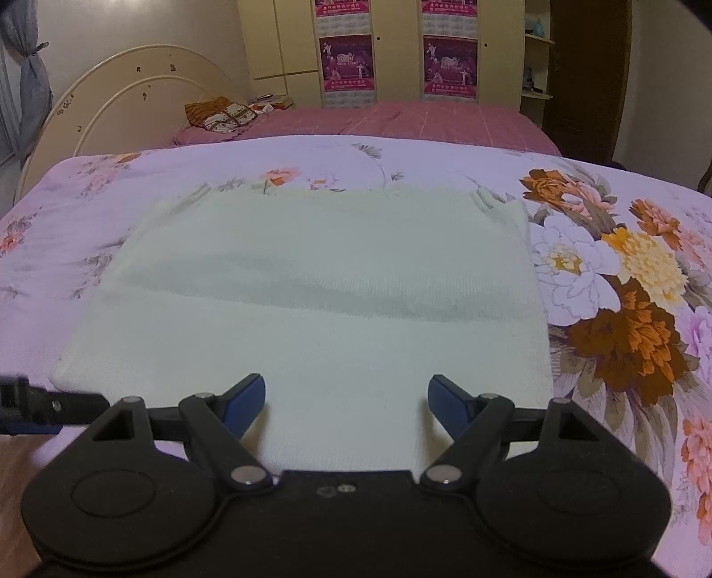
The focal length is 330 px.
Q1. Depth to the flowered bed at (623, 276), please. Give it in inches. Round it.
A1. 9 in

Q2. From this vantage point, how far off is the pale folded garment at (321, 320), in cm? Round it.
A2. 22 cm

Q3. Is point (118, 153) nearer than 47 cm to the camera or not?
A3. Nope

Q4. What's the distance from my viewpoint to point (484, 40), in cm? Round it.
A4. 162 cm

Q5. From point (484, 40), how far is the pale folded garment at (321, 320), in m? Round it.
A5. 2.51 m

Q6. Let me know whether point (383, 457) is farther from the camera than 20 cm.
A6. Nope

